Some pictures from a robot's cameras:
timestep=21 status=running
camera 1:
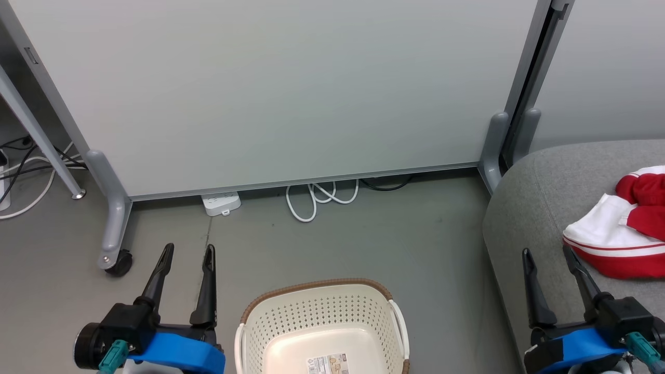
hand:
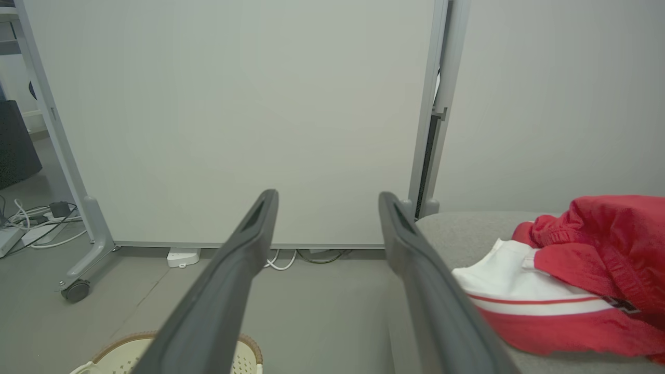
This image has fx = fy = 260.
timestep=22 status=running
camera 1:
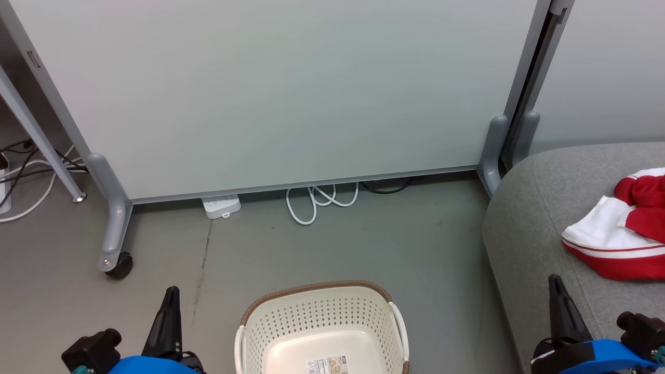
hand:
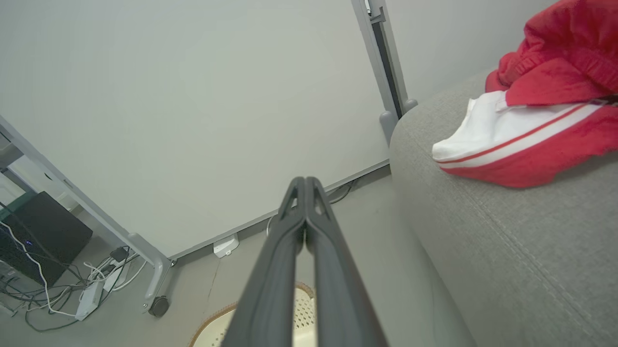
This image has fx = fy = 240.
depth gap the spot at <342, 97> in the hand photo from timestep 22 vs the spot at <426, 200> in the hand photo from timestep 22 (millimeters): 344
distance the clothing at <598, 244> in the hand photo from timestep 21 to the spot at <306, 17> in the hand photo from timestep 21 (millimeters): 628
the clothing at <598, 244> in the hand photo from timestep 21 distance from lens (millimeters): 244
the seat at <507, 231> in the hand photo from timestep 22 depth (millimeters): 204
